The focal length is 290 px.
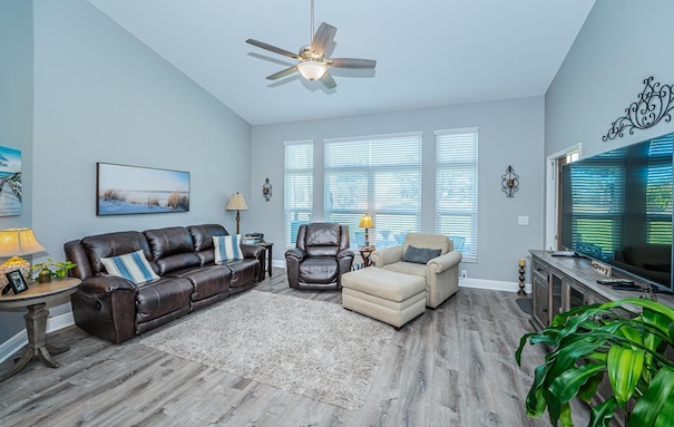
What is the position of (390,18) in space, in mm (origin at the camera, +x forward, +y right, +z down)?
(3126, 585, -2121)

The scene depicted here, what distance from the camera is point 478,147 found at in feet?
15.1

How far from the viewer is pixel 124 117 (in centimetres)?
390

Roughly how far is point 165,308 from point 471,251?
435 centimetres

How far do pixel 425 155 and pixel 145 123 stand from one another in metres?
4.29

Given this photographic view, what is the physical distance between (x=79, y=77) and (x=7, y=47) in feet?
2.38

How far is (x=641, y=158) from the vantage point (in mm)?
1818

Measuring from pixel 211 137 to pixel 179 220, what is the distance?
5.20 ft

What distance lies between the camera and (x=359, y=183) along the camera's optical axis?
544 cm

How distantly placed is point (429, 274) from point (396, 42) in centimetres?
289

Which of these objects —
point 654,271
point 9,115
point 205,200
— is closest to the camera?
point 654,271

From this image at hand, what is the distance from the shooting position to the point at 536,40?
3242 millimetres

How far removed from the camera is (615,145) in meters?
2.43

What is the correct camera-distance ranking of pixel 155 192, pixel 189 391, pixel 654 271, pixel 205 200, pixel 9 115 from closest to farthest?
pixel 654 271 → pixel 189 391 → pixel 9 115 → pixel 155 192 → pixel 205 200

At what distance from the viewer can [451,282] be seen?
4.09 metres

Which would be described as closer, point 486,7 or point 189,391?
point 189,391

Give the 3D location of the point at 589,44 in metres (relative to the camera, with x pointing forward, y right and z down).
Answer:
(2.84, 2.54, -1.70)

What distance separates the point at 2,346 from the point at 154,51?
3.83 meters

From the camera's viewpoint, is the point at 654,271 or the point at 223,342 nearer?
the point at 654,271

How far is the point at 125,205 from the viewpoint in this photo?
3.97 m

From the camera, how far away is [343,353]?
2675 mm

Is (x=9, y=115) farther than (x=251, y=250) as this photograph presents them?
No

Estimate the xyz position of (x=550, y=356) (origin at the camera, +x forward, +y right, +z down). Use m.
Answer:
(1.10, 0.82, 0.55)
